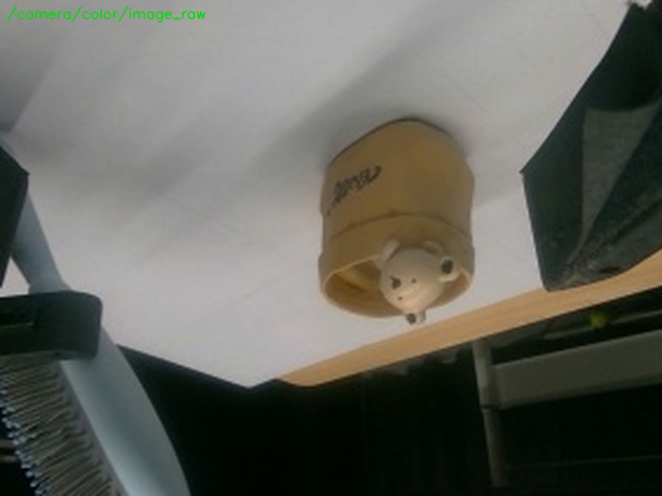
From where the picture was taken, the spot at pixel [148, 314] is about 18.9 in away.
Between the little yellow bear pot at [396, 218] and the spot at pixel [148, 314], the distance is 13.0 in.
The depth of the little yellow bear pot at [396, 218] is 9.2 in.
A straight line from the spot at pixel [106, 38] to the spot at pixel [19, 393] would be 6.2 in long.
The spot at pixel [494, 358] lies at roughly 81.7 in from the camera.
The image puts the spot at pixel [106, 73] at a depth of 9.5 in.
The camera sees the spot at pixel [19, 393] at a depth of 6.7 in.
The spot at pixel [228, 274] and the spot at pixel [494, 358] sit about 73.5 in from each other.
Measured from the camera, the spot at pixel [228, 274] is 16.1 in away.
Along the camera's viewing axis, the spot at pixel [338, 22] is 8.6 in out.
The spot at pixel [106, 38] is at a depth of 8.9 in.
